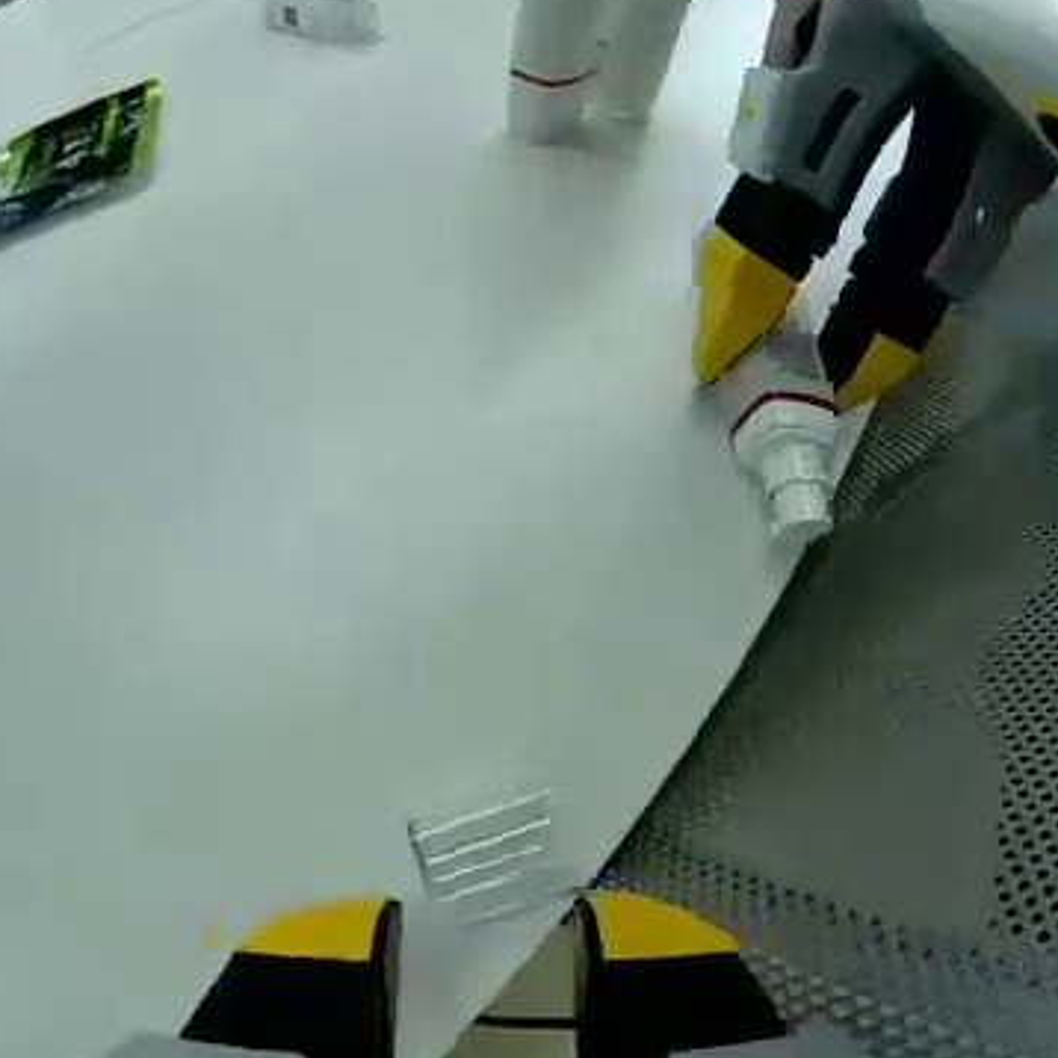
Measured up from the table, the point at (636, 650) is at zero inches.
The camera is six inches above the table.
